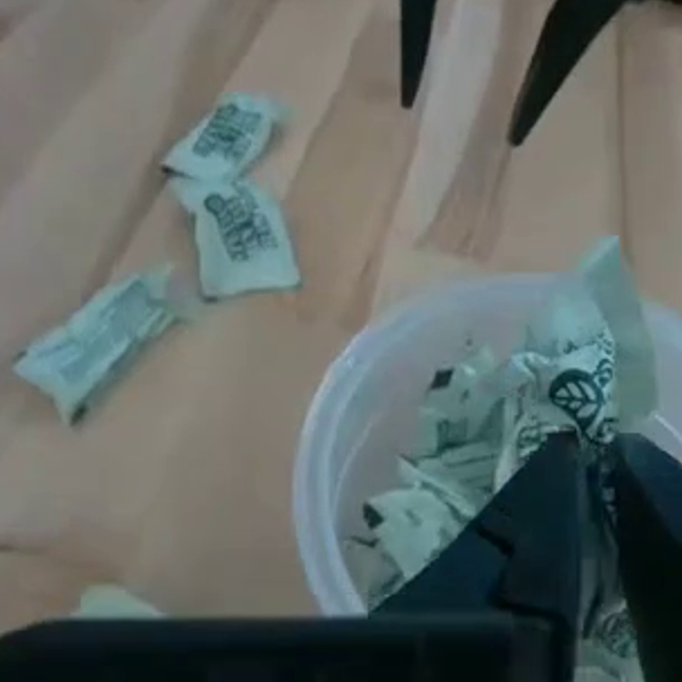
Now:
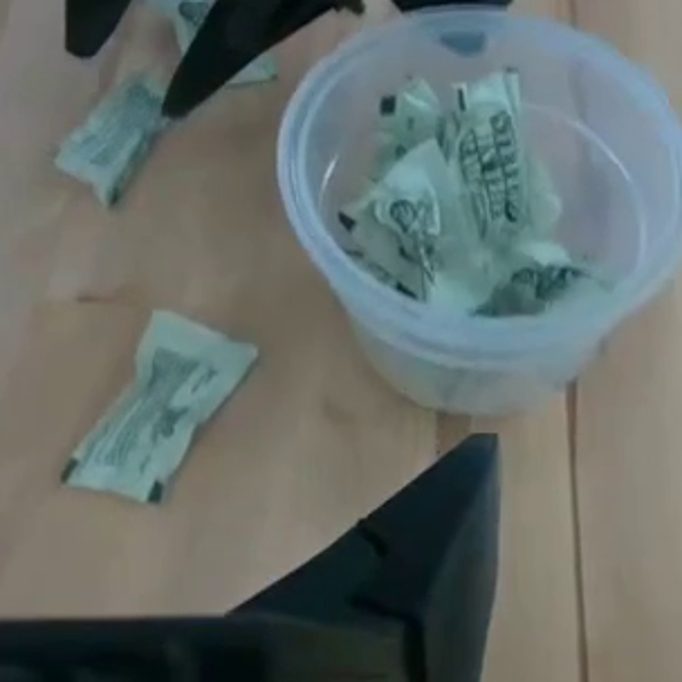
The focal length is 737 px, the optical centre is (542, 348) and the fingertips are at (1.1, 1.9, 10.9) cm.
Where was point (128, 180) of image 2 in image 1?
[101, 395]
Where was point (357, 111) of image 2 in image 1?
[407, 382]
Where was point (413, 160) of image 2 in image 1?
[464, 446]
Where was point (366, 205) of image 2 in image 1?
[400, 498]
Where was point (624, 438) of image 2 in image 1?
out of view
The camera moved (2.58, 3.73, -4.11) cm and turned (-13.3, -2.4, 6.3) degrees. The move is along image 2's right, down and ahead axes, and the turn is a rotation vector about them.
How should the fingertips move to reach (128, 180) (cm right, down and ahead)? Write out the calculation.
In image 1: (101, 395)
Lens distortion: small
Without the rotation = (101, 395) rotated by (13.3, 2.4, -6.3) degrees = (138, 270)
Disparity in y = 270 - 180 = 90 px
Pixels from centre = 270 - 348 = -78 px
Depth = (focal length * move down - pixels from centre * move ahead) / disparity = (737 * 3.73 - (-78) * (-4.11)) / 90 = (2749.01 - 320.58) / 90 = 2428.43 / 90 = 27.0 cm
Right of the camera = (x - centre x) * depth / focal length = (128 - 542) * 27.0 / 737 = -15.2 cm
Down from the camera = (y - centre y) * depth / focal length = (180 - 348) * 27.0 / 737 = -6.2 cm
From the fingertips = (right, down, depth) - fingertips = (-15.2, -6.2, 27.0) - (1.1, 1.9, 10.9) = (-16.3, -8.1, 16.1) cm
Is that point where the fingertips would close? no
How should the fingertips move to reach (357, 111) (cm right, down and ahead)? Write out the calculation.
In image 1: (407, 382)
Lens distortion: small
Without the rotation = (407, 382) rotated by (13.3, 2.4, -6.3) degrees = (432, 223)
Disparity in y = 223 - 111 = 112 px
Pixels from centre = 223 - 348 = -125 px
Depth = (focal length * move down - pixels from centre * move ahead) / disparity = (737 * 3.73 - (-125) * (-4.11)) / 112 = (2749.01 - 513.75) / 112 = 2235.26 / 112 = 20.0 cm
Right of the camera = (x - centre x) * depth / focal length = (357 - 542) * 20.0 / 737 = -5.0 cm
Down from the camera = (y - centre y) * depth / focal length = (111 - 348) * 20.0 / 737 = -6.4 cm
From the fingertips = (right, down, depth) - fingertips = (-5.0, -6.4, 20.0) - (1.1, 1.9, 10.9) = (-6.1, -8.3, 9.1) cm
Is that point where the fingertips would close? no
